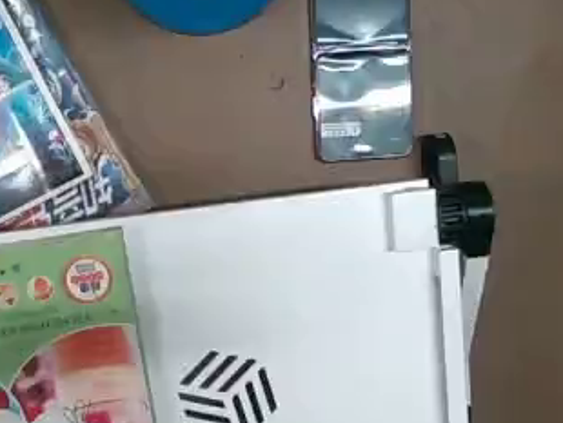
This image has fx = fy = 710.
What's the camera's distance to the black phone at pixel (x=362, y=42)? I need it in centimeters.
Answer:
55.0 cm from the camera.
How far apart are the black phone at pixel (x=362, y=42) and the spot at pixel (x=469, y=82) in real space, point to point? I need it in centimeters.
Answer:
~9.1 cm
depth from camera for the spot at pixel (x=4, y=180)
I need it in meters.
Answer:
The depth is 0.520 m.
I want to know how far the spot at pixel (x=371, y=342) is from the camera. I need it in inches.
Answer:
The camera is 18.3 in from the spot at pixel (x=371, y=342).
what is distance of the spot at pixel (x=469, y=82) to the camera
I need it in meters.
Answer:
Close to 0.569 m.
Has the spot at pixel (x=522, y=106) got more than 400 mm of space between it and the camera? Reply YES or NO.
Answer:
YES
